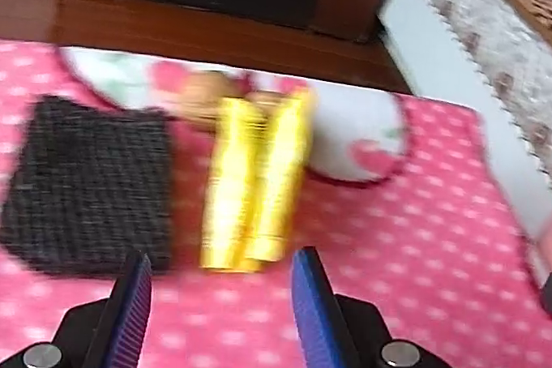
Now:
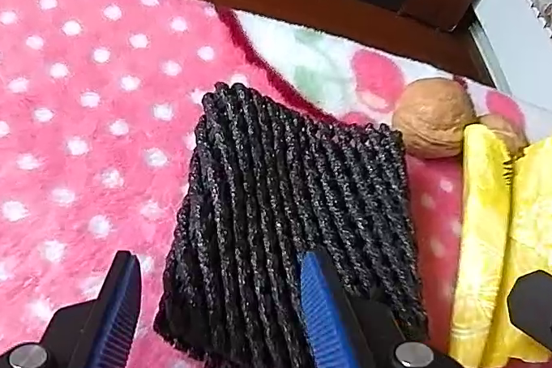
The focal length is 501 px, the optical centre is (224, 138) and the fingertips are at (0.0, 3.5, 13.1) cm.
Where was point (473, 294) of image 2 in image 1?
[222, 216]
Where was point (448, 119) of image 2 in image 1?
[209, 97]
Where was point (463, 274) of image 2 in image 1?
[215, 205]
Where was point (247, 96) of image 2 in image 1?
[57, 99]
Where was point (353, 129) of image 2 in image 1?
[131, 115]
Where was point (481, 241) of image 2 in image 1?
[230, 181]
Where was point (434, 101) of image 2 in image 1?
[197, 85]
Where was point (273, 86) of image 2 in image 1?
[88, 94]
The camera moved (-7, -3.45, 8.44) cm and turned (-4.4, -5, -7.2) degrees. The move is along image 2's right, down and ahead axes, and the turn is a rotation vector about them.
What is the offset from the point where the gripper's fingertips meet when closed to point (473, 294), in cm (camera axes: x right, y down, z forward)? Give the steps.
In image 1: (222, 216)
Lens distortion: too large to triangulate
Estimated depth ≈ 15.1 cm
Right of the camera ≈ 8.5 cm
Down from the camera ≈ 5.4 cm
From the fingertips = (right, down, depth) - fingertips = (8.5, 5.4, 15.1) - (0.0, 3.5, 13.1) = (8.5, 1.9, 2.0) cm
Would the fingertips close on that exact spot? no
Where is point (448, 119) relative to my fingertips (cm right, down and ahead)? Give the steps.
In image 1: (209, 97)
Lens distortion: too large to triangulate
Estimated depth ≈ 19.1 cm
Right of the camera ≈ 9.2 cm
Down from the camera ≈ -0.8 cm
From the fingertips = (right, down, depth) - fingertips = (9.2, -0.8, 19.1) - (0.0, 3.5, 13.1) = (9.2, -4.3, 6.0) cm
Would the fingertips close on that exact spot? no
